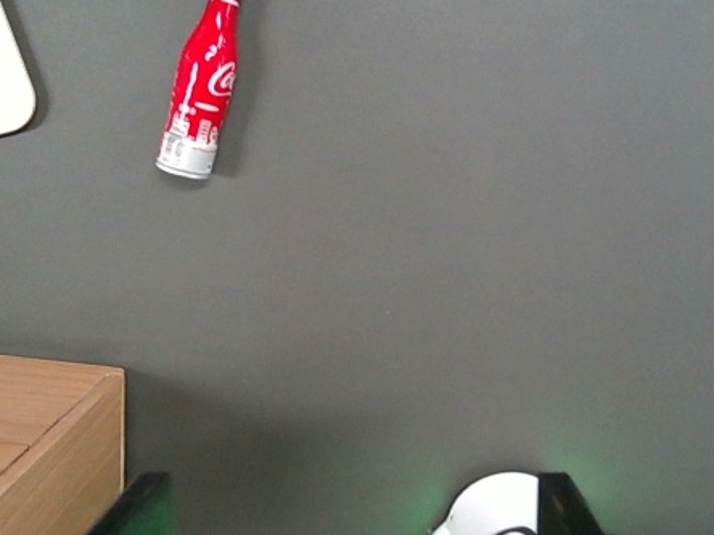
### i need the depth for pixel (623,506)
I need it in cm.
73.0

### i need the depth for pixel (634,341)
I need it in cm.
67.9

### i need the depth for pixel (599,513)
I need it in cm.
73.3

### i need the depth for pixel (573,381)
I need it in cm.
69.1

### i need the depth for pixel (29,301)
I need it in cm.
67.3

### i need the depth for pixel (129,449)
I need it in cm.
71.7

